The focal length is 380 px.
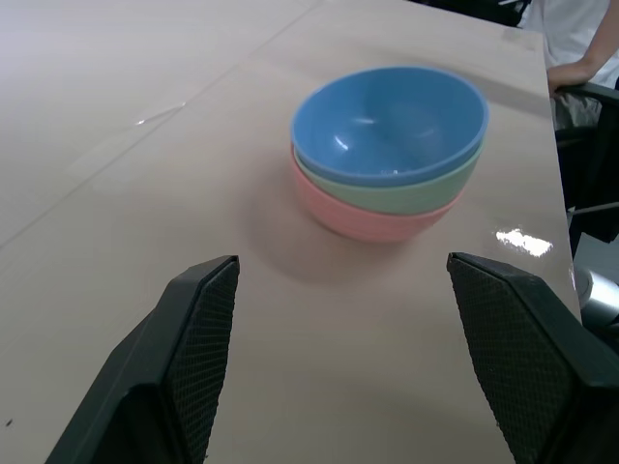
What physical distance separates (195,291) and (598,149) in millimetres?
1059

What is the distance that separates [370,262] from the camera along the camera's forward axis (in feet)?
0.92

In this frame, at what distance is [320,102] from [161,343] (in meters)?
0.26

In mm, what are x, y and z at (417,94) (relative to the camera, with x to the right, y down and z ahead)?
(84, -109, 297)

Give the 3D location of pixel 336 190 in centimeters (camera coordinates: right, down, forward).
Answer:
(1.6, -2.6, 23.1)

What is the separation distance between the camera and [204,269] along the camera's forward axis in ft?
0.29

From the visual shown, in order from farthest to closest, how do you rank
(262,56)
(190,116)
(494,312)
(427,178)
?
(262,56), (190,116), (427,178), (494,312)

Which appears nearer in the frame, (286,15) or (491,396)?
(491,396)

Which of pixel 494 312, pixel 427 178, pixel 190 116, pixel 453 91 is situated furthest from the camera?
pixel 190 116

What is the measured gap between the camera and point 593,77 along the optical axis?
87.6cm

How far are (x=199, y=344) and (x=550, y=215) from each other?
0.37 metres

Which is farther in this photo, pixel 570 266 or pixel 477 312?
pixel 570 266

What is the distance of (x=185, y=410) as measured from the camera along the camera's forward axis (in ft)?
0.21

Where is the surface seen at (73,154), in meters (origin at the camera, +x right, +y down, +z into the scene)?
(-0.210, -0.071, 0.337)

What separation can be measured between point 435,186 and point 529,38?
678 mm

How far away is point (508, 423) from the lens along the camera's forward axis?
2.87 inches

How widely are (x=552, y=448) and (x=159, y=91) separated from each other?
45.8 cm

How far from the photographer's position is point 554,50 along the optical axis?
3.087 ft

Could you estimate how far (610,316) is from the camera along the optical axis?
1.367 feet

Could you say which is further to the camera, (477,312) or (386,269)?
(386,269)

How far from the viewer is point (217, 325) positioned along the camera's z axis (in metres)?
0.08

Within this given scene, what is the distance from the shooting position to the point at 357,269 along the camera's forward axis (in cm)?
27.5

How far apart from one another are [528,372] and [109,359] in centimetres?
7.2
